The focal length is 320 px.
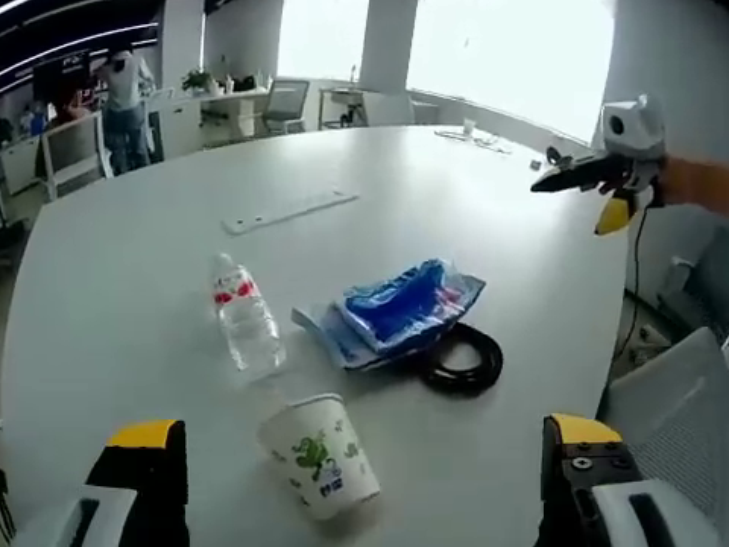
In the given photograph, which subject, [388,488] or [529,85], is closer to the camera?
[388,488]

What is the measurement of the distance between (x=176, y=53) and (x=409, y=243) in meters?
5.903

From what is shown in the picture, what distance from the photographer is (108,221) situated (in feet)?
1.673

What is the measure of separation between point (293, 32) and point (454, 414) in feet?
15.238

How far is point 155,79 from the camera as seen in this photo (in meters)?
3.936

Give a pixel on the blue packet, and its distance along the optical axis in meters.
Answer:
[404,304], 0.332 meters

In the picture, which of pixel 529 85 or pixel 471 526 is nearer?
pixel 471 526

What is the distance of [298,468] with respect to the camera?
0.595ft

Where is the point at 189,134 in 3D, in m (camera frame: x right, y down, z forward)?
(-1.692, -1.357, 2.550)

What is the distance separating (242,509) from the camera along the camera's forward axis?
18.3 centimetres

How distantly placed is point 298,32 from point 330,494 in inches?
182.11

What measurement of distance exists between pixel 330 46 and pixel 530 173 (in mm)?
3166

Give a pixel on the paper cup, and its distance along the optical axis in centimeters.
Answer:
(321, 455), 18.5 centimeters

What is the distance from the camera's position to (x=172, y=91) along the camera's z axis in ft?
10.239

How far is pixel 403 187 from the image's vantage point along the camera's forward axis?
2.445 ft

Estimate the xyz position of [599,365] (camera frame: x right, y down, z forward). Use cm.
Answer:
(32.1, 12.3, 33.8)

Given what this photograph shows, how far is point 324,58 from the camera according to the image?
319.7 cm

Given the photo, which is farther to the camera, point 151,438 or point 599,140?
point 599,140

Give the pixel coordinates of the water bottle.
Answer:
[245, 319]

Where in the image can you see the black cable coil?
(462, 357)

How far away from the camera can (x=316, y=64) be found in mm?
3304
